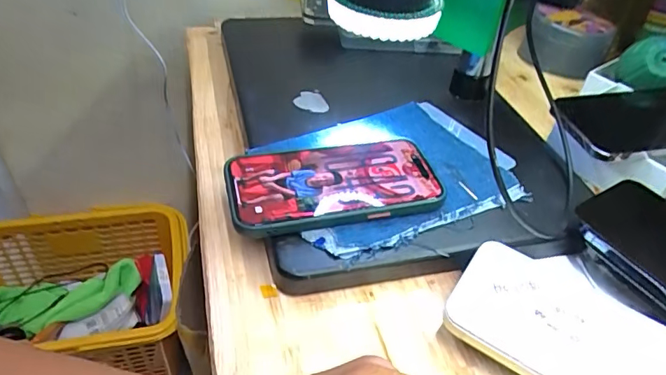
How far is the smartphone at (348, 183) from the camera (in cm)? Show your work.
Edges: (227, 200), (432, 168)
Real span parallel to the image plane ≈ 14.4 cm
Span in the image = sqrt((432 - 227)^2 + (200 - 168)^2) = 207 px
Focal length ≈ 480 px
Distance = focal length * real span / span in the image = 480 * 14.4 / 207 = 33.4 cm
